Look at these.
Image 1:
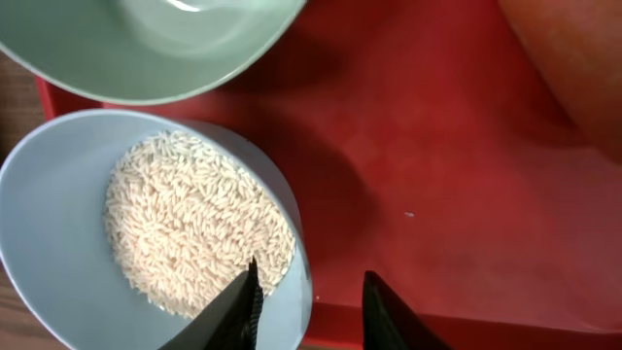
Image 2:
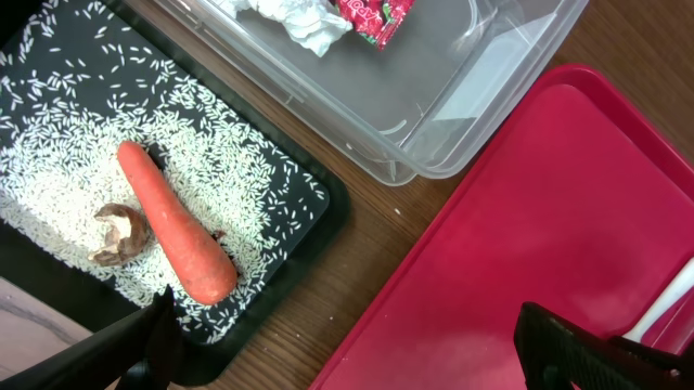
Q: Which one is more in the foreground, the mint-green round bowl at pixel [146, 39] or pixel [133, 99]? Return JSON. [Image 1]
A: {"result": "pixel [133, 99]"}
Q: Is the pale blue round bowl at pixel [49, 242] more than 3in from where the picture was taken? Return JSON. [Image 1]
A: {"result": true}
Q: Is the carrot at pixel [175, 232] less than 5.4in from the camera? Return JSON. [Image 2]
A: {"result": false}
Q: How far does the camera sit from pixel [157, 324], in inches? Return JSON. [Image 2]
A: {"result_in": 3.4}
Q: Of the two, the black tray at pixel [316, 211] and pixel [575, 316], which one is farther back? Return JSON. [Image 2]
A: {"result": "pixel [575, 316]"}
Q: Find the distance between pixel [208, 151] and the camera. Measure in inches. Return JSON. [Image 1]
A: {"result_in": 5.5}
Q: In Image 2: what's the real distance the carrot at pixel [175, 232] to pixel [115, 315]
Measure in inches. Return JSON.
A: {"result_in": 3.7}
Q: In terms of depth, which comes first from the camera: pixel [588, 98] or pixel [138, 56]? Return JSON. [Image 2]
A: {"result": "pixel [138, 56]"}
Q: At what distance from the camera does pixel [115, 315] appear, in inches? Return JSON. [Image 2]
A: {"result_in": 10.6}
